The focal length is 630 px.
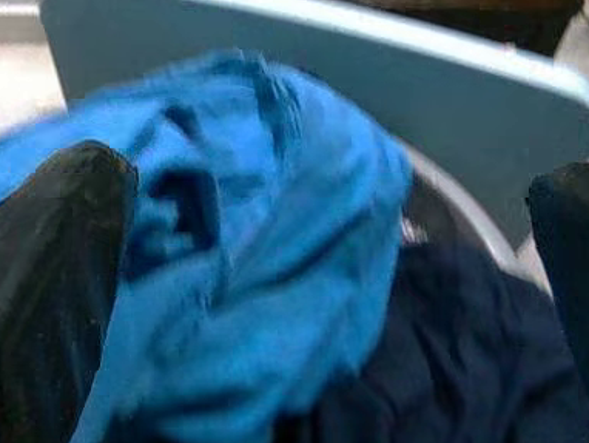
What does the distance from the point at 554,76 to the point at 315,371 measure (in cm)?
23.3

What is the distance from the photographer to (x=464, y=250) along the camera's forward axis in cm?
33.4

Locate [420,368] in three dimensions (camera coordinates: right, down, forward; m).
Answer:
(0.058, 0.067, 0.296)

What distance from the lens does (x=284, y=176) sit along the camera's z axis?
10.83 inches

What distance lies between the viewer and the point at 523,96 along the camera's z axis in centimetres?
37.0

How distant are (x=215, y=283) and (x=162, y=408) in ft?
0.158

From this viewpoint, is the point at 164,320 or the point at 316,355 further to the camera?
the point at 316,355

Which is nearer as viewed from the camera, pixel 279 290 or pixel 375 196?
pixel 279 290

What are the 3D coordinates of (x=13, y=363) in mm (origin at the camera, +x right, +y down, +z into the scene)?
(-28, 14, 62)

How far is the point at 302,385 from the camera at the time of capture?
25.5cm

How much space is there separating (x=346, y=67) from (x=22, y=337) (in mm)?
349

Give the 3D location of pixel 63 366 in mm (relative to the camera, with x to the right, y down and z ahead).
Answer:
(-28, 17, 76)

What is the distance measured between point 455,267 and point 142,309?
0.169m

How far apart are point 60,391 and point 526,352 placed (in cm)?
24.8

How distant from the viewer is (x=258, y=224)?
0.257 m

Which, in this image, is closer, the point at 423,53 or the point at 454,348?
the point at 454,348

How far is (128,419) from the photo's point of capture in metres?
0.229

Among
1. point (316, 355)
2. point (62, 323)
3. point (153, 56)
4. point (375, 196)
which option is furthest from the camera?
point (153, 56)

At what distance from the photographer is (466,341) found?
294mm

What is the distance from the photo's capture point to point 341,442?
27.3 cm

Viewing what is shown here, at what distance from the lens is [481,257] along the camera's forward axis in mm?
330

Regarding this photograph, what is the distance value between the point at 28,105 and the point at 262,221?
1.084 metres

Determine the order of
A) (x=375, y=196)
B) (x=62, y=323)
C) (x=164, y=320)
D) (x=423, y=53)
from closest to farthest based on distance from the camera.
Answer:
1. (x=62, y=323)
2. (x=164, y=320)
3. (x=375, y=196)
4. (x=423, y=53)
